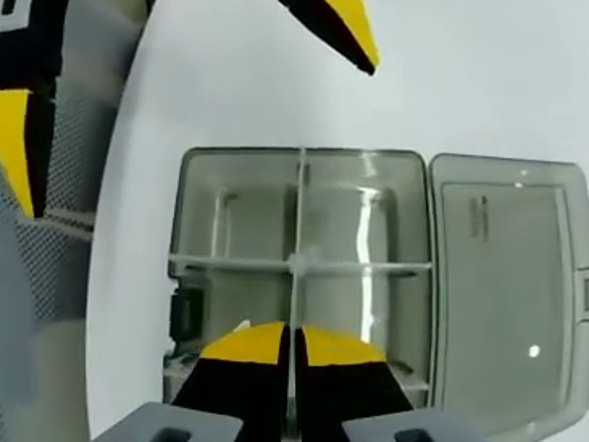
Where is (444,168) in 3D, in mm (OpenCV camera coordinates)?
(77, -25, 162)

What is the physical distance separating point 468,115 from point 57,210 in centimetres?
30.0

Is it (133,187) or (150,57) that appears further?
(150,57)

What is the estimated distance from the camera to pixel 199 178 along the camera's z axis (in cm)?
16.3

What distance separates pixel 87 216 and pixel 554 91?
38.6 centimetres

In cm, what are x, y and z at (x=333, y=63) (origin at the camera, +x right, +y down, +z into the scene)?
(2.7, -10.9, 21.9)

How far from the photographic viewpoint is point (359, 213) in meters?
0.195

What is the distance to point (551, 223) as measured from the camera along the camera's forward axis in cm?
16.1

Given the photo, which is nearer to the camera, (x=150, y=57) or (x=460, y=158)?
(x=460, y=158)

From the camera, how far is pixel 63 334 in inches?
8.00

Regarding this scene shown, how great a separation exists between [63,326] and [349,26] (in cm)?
26.6

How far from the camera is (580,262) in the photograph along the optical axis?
0.152 metres

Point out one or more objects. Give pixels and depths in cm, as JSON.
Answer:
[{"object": "lid", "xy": [510, 279], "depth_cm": 15.6}, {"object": "plastic box", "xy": [236, 208], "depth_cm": 20.0}]

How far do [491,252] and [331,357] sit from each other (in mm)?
115

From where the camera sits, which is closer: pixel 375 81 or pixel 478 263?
pixel 478 263

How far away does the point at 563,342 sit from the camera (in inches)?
5.76

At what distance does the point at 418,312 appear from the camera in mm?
154

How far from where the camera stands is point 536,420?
13.6 centimetres
